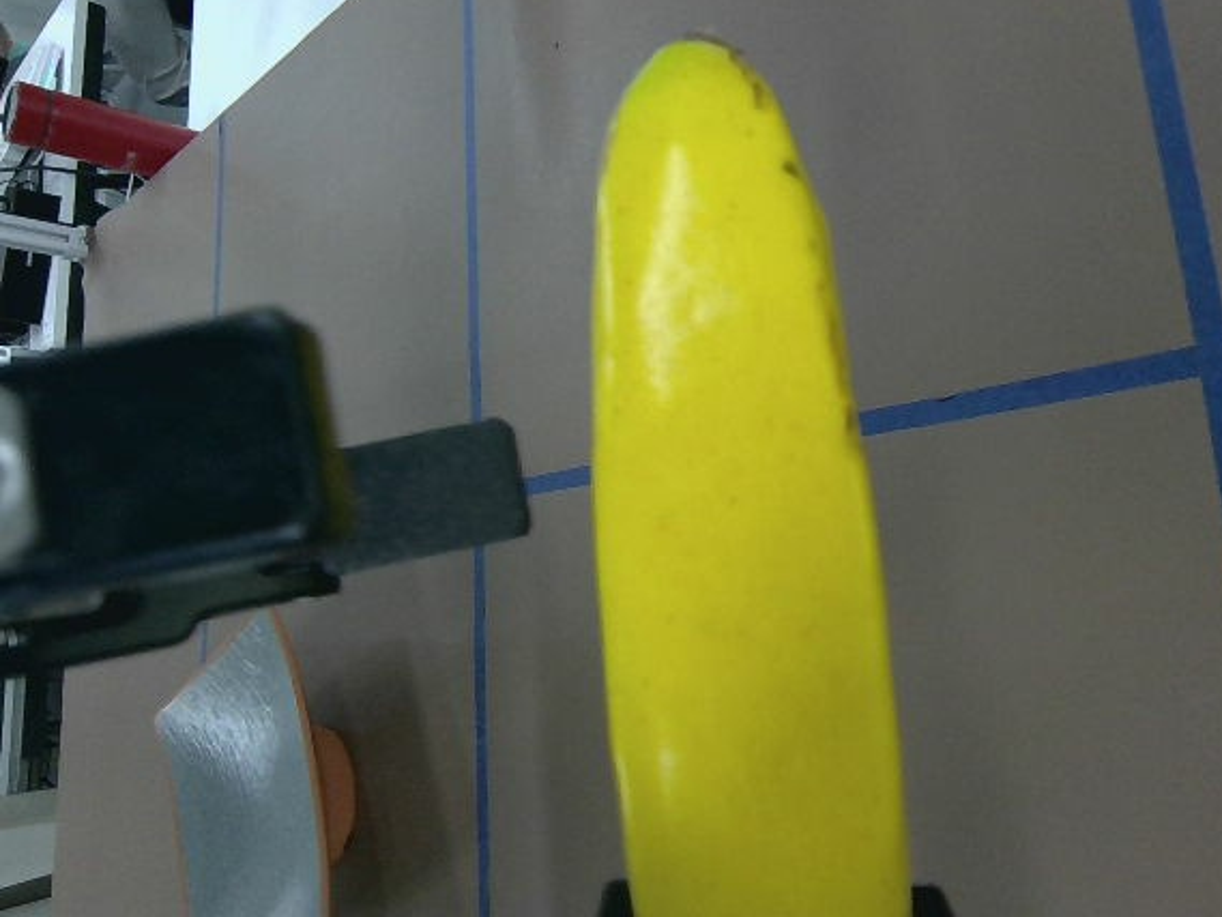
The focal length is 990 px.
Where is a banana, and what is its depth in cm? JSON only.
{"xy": [757, 750], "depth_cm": 9.9}
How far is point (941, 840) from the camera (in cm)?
35.8
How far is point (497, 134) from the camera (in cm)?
60.0
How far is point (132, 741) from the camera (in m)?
0.93
